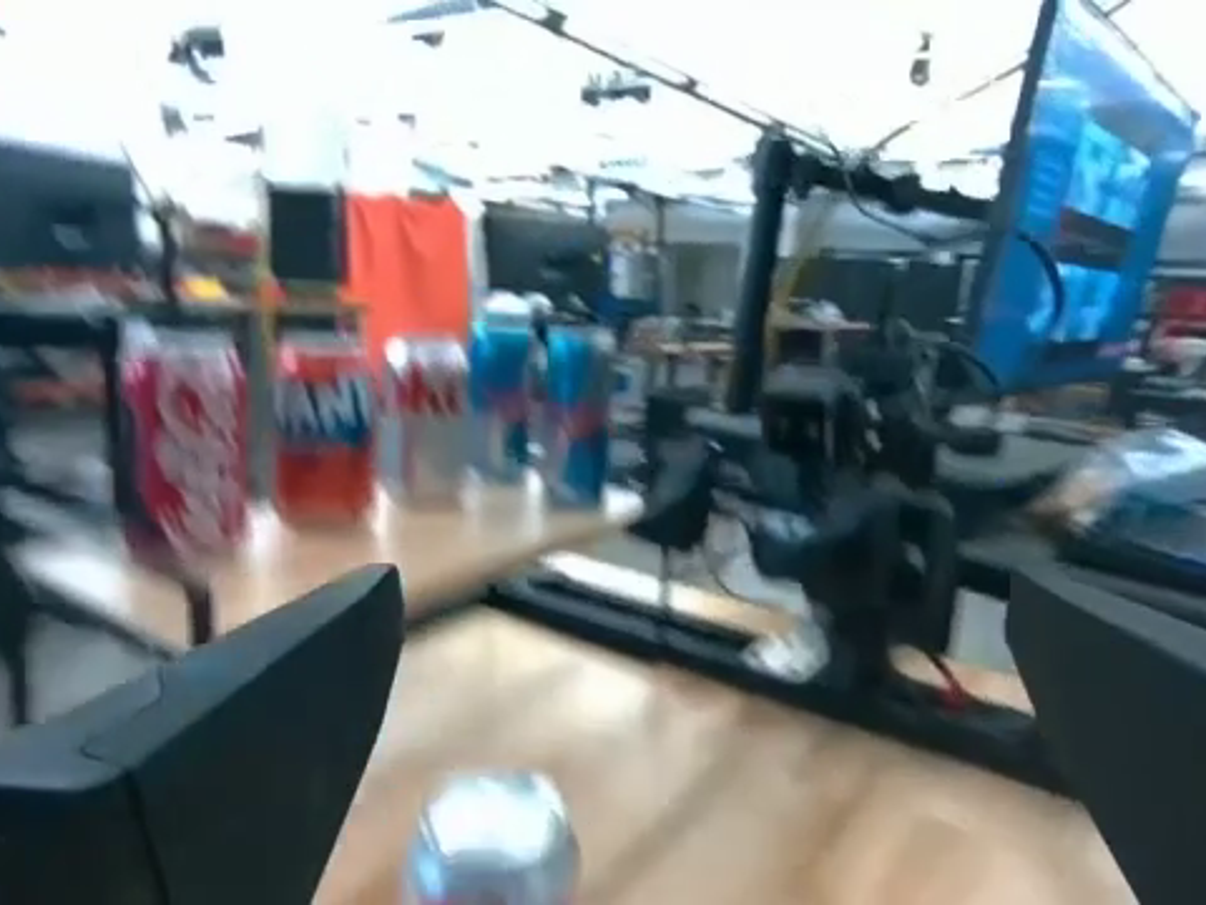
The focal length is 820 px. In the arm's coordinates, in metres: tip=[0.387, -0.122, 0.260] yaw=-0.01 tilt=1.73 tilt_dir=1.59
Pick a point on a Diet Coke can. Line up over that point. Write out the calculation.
Diet Coke can: pixel (496, 843)
Where the gripper would land: below the image
Offset right in the image ~ -0.039 m
Offset up in the image ~ 0.148 m
Image right, in the arm's axes = (cos(yaw), sin(yaw)) = (cos(-0.01), sin(-0.01)) = (1.000, -0.010)
Image up, in the arm's axes = (-sin(yaw), cos(yaw)) = (0.010, 1.000)
Move = offset right * image right + offset up * image up = -0.039 * (1.000, -0.010) + 0.148 * (0.010, 1.000) = (-0.038, 0.148) m
Target = tip + move = (0.387, -0.122) + (-0.038, 0.148) = (0.349, 0.026) m
Length of the move = sqrt((-0.038)**2 + 0.148**2) = 0.153 m
Already lined up (within 0.02 m)? 0.153 >= 0.02, so no
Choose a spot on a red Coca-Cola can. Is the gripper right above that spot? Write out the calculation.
Red Coca-Cola can: pixel (184, 380)
Where the gripper would land: below the image
Offset right in the image ~ -0.252 m
Offset up in the image ~ 0.330 m
Image right, in the arm's axes = (cos(yaw), sin(yaw)) = (cos(-0.01), sin(-0.01)) = (1.000, -0.010)
Image up, in the arm's axes = (-sin(yaw), cos(yaw)) = (0.010, 1.000)
Move = offset right * image right + offset up * image up = -0.252 * (1.000, -0.010) + 0.330 * (0.010, 1.000) = (-0.249, 0.333) m
Target = tip + move = (0.387, -0.122) + (-0.249, 0.333) = (0.138, 0.211) m
Length of the move = sqrt((-0.249)**2 + 0.333**2) = 0.416 m
Lined up (within 0.02 m)? 0.416 >= 0.02, so no
